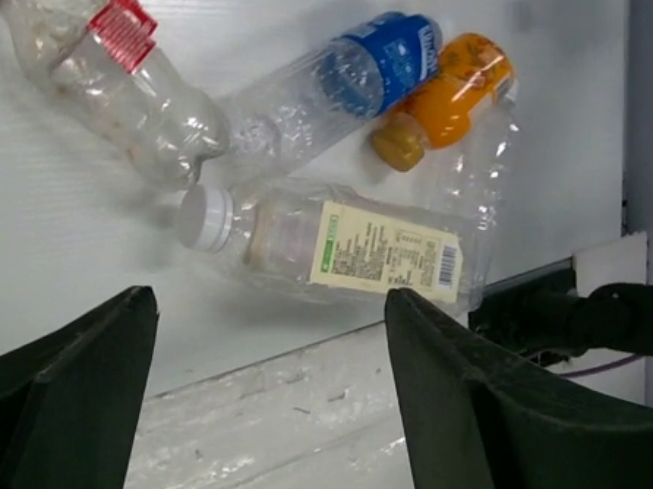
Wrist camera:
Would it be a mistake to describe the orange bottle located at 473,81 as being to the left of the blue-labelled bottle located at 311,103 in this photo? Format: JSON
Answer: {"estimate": "yes"}
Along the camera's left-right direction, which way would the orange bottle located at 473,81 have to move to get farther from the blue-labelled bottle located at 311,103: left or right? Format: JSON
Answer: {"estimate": "right"}
